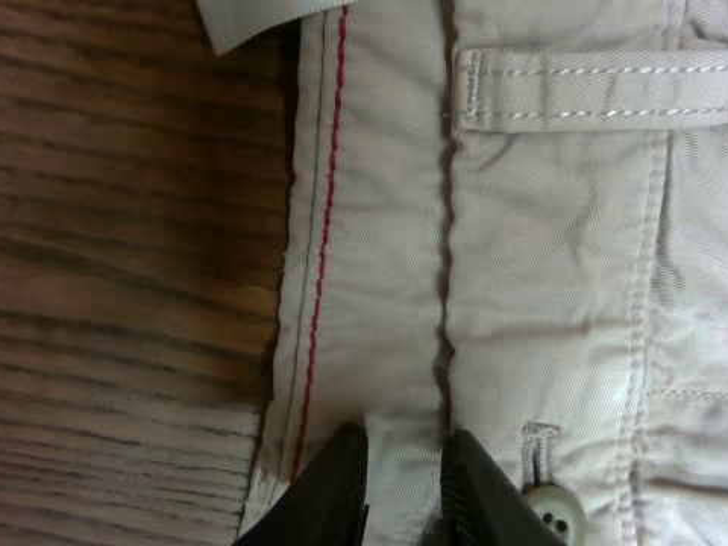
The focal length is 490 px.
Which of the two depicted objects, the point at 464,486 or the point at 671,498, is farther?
the point at 671,498

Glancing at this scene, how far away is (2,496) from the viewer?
10.3cm

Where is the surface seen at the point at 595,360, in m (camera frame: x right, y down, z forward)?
(0.047, 0.018, 0.096)

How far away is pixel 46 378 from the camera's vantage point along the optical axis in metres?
0.10

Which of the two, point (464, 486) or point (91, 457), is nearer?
point (464, 486)

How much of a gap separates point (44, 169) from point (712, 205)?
121mm

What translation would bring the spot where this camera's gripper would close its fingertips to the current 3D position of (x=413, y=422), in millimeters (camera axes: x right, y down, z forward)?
(3, -3, 6)

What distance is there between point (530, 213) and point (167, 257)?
0.223 ft

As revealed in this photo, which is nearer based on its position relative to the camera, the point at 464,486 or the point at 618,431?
the point at 464,486

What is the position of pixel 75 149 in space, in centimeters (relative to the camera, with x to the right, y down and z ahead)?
(-4.9, -2.1, 8.7)

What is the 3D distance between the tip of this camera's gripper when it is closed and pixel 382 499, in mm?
17

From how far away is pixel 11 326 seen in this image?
9.4 centimetres

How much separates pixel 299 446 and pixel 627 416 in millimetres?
69

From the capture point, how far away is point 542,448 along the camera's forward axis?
0.10 metres

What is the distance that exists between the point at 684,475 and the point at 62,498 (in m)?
0.13

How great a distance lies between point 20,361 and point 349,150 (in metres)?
0.07

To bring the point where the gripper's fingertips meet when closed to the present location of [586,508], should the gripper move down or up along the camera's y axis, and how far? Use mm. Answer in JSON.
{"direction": "down", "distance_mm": 18}

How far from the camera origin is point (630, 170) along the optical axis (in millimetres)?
88

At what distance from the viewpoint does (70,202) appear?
0.294 ft

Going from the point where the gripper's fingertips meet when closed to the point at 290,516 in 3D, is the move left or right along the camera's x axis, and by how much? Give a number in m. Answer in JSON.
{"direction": "left", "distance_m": 0.017}

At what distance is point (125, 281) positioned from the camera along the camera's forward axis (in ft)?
0.31

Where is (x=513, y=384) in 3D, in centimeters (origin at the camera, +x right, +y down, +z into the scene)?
(3.0, 2.3, 9.8)

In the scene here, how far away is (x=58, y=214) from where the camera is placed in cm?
9.0

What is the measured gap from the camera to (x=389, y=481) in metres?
0.10
